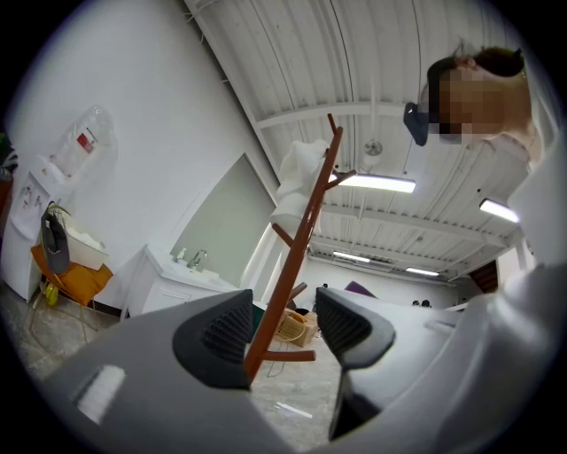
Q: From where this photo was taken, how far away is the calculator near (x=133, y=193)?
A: Not found
